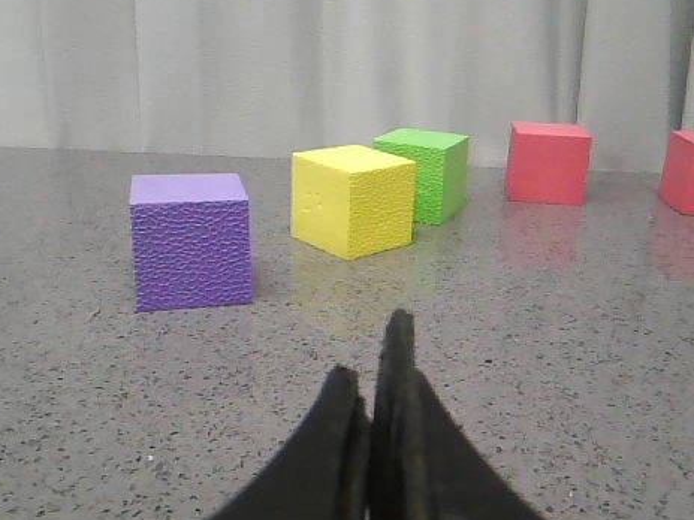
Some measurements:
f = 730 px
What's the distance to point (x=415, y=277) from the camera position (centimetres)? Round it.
46 centimetres
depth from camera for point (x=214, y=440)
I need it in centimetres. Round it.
29 centimetres
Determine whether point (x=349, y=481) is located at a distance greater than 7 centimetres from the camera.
Yes
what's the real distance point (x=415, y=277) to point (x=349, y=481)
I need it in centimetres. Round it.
37 centimetres
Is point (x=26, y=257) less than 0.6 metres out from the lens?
Yes
